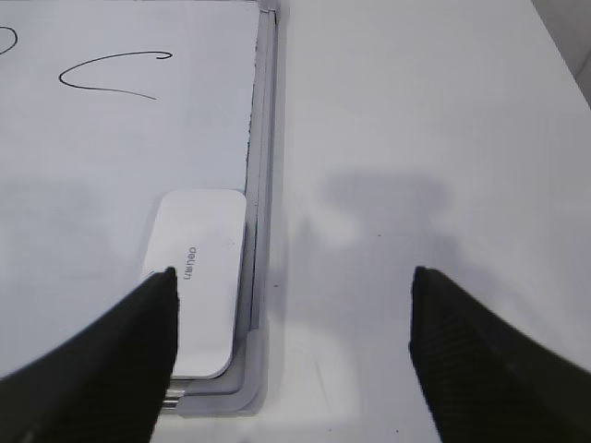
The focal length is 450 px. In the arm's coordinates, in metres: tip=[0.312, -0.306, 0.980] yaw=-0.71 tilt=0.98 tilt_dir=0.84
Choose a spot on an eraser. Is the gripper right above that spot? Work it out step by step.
Eraser: pixel (199, 277)
Spot straight below the gripper: (280, 405)
Error right in the picture: about -0.052 m
Error up in the picture: about 0.069 m
Picture right, in the arm's axes = (cos(yaw), sin(yaw)) = (cos(-0.71), sin(-0.71)) = (0.758, -0.652)
Picture up, in the arm's axes = (-sin(yaw), cos(yaw)) = (0.652, 0.758)
Move = error right * picture right + error up * picture up = -0.052 * (0.758, -0.652) + 0.069 * (0.652, 0.758) = (0.006, 0.086) m
Target = tip + move = (0.312, -0.306) + (0.006, 0.086) = (0.318, -0.220) m
Length of the move = sqrt(0.006^2 + 0.086^2) = 0.086 m
Lined up (within 0.02 m)? 0.086 >= 0.02, so no
